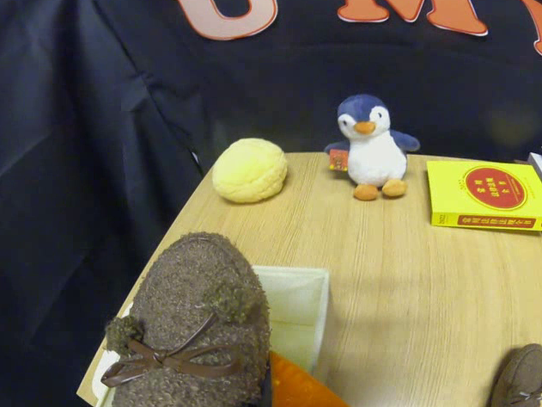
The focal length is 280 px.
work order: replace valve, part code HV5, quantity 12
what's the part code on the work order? the part code is HV5.
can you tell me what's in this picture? a brown fuzzy slipper with a bow is up close over a pale bin on a wooden table, with a penguin plush, a fluffy yellow ball, a yellow book and part of another brown shoe around it, and a dark cloth with orange letters behind.
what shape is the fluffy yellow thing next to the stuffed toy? it's roundish, like a slightly squashed ball.
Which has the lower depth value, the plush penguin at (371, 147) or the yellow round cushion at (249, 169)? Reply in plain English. The plush penguin is nearer the lens.
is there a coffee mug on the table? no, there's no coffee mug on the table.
